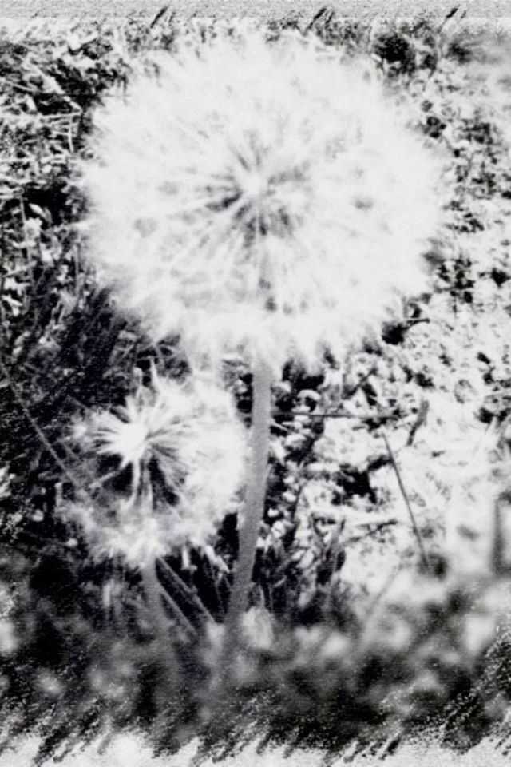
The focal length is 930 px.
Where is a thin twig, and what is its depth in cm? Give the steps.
Location: (407, 503)
Edges: (383, 433), (429, 569)
Size in the image = √((429 − 383)² + (569 − 433)²) = 144 px
Real size ≈ 2.7 cm
Distance from the camera = focal length × real size ÷ size in the image = 930 × 2.7 ÷ 144 = 17.4 cm
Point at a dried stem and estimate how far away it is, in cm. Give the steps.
Location: (251, 506)
Edges: (224, 671), (267, 364)
Size in the image = √((267 − 224)² + (671 − 364)²) = 310 px
Real size ≈ 5.7 cm
Distance from the camera = focal length × real size ÷ size in the image = 930 × 5.7 ÷ 310 = 17.1 cm
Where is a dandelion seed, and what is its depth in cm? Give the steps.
Location: (259, 200)
Edges: (85, 168), (434, 228)
Size in the image = √((434 − 85)² + (228 − 168)²) = 354 px
Real size ≈ 6.1 cm
Distance from the camera = focal length × real size ÷ size in the image = 930 × 6.1 ÷ 354 = 16.0 cm
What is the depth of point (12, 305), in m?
0.180
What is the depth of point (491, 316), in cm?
18.2
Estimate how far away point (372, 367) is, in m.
0.179
